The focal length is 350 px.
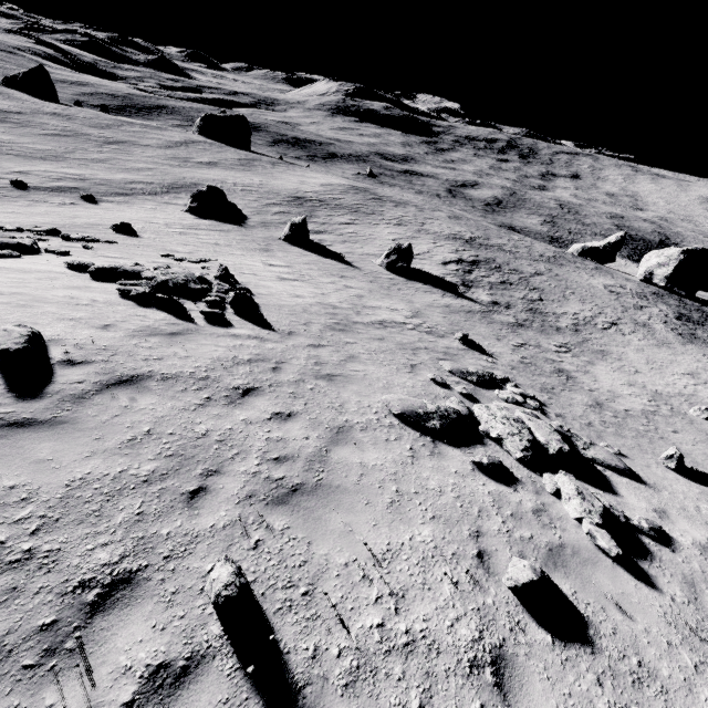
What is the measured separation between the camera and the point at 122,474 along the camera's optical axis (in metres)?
4.79

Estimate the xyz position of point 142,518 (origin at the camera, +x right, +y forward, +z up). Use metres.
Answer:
(-2.60, 4.34, -2.01)

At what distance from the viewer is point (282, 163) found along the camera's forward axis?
68.9 meters

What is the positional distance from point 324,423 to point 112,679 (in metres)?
4.59

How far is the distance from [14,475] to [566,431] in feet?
37.3

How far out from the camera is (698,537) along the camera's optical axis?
705 cm

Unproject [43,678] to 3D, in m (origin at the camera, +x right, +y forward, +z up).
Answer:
(-2.56, 2.92, -2.68)

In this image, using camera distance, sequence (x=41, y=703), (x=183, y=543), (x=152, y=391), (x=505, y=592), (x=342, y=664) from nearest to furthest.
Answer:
1. (x=41, y=703)
2. (x=342, y=664)
3. (x=183, y=543)
4. (x=505, y=592)
5. (x=152, y=391)

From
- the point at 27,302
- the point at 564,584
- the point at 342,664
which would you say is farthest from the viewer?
the point at 27,302

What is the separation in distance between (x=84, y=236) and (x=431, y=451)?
22.2m

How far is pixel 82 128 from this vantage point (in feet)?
199

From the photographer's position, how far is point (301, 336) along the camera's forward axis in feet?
37.3

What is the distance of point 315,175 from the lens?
64250mm

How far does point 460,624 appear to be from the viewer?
412 centimetres

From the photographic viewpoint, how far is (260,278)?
1788 centimetres

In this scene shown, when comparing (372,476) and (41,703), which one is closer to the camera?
(41,703)

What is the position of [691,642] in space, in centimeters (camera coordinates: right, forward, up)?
(454, 475, -387)

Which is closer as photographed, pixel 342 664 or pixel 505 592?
pixel 342 664

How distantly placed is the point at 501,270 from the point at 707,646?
111 ft

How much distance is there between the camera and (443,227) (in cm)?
4600

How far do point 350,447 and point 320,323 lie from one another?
7336mm

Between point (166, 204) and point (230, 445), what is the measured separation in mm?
37201

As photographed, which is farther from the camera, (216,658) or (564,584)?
(564,584)
